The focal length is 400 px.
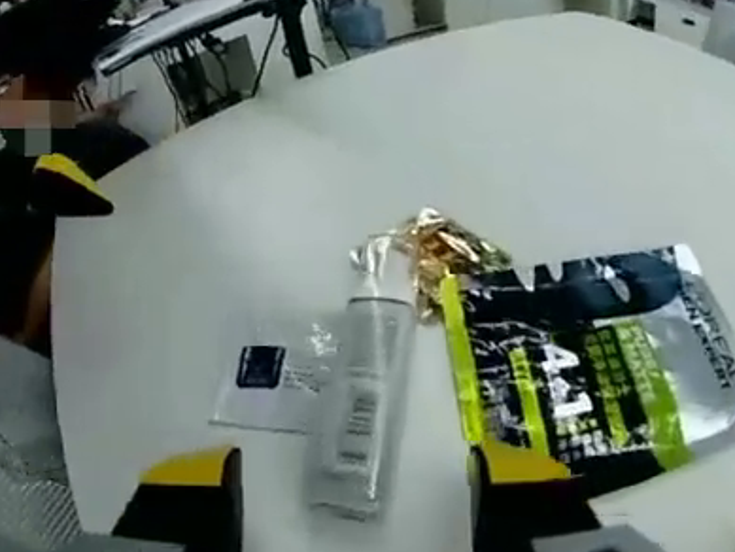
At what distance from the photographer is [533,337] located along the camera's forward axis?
0.165 metres

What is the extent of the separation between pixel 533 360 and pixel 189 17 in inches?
19.32

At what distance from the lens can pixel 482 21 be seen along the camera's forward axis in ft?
7.259

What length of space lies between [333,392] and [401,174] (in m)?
0.181

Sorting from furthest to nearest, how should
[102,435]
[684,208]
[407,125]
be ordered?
1. [407,125]
2. [684,208]
3. [102,435]

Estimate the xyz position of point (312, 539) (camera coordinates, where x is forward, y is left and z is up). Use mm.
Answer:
(121, 19, -96)

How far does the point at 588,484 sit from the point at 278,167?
0.980 ft

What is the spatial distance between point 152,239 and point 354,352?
0.690 ft

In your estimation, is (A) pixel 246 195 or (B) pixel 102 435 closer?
(B) pixel 102 435

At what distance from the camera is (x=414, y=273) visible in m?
0.206

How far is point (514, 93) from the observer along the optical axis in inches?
14.19

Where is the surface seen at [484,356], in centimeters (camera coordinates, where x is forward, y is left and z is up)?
(16.5, -5.1, -3.5)

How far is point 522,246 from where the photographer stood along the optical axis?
0.685 ft

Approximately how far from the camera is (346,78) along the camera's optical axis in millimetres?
452

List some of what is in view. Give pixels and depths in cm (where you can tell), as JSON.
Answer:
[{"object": "small clear sachet", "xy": [273, 371]}, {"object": "white table", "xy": [548, 121], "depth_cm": 31.0}, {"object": "crumpled gold wrapper", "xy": [420, 241], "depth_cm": 22.3}, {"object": "slim silver-white tube", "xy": [361, 397], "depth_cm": 13.1}]

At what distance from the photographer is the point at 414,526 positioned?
0.120 meters

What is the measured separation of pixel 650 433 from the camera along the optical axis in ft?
0.399

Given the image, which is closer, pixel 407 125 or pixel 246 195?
pixel 246 195
